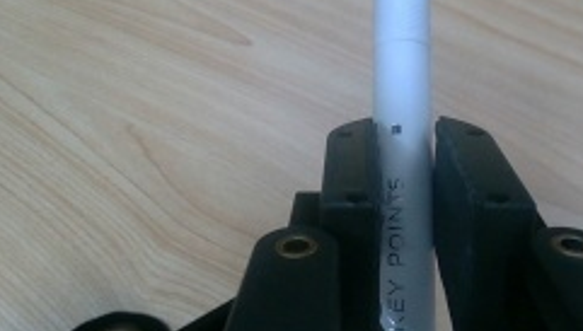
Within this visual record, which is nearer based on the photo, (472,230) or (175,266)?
(472,230)

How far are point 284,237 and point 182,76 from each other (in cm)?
17.0

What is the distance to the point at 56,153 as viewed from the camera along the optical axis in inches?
9.09

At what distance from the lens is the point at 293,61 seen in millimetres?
225

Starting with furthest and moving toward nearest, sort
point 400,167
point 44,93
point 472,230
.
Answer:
point 44,93, point 400,167, point 472,230

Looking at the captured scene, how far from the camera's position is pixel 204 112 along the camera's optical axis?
0.224 meters

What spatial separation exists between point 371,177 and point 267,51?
0.508 ft

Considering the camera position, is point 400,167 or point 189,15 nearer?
point 400,167

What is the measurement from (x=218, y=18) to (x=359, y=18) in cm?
6.4

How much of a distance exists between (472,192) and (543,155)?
0.427ft

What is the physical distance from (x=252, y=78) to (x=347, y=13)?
0.051 metres

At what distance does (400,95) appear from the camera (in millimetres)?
104

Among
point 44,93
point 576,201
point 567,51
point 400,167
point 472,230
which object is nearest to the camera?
point 472,230

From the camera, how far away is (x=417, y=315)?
0.303 feet

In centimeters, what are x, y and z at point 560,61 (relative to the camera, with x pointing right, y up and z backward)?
(10.8, 4.2, -20.0)

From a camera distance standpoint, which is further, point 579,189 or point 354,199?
point 579,189

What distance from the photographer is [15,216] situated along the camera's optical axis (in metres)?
0.224

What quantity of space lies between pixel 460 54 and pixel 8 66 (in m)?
0.203

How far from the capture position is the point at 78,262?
0.692 ft

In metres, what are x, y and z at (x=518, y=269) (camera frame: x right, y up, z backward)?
(0.033, -0.015, -0.074)

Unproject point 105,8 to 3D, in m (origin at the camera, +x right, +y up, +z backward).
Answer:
(-0.087, 0.074, -0.256)

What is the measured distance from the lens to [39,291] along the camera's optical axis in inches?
8.26

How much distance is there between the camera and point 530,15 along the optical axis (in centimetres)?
21.0
